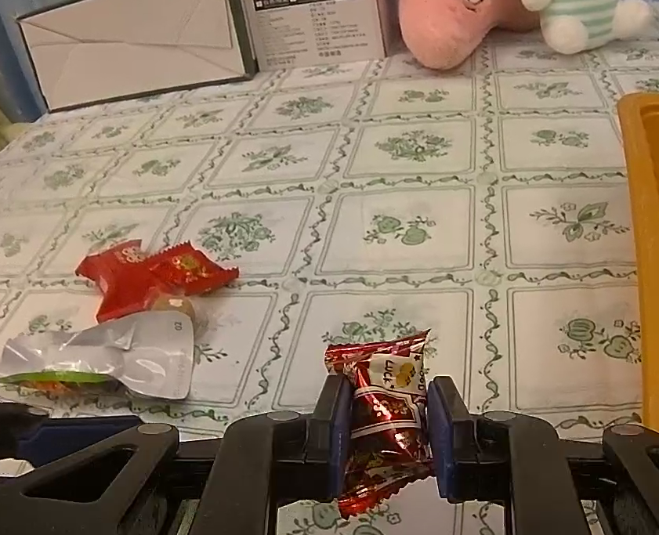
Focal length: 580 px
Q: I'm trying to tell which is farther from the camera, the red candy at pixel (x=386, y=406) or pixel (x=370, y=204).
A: pixel (x=370, y=204)
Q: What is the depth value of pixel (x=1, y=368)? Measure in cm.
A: 26.5
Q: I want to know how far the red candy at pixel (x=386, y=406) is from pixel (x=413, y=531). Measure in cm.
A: 8.4
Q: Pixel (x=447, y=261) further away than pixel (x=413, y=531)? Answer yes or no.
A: yes
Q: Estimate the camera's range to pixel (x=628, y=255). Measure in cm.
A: 27.1
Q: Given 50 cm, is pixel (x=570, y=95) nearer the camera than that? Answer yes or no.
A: yes
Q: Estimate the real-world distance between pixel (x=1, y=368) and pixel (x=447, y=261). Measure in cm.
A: 23.7
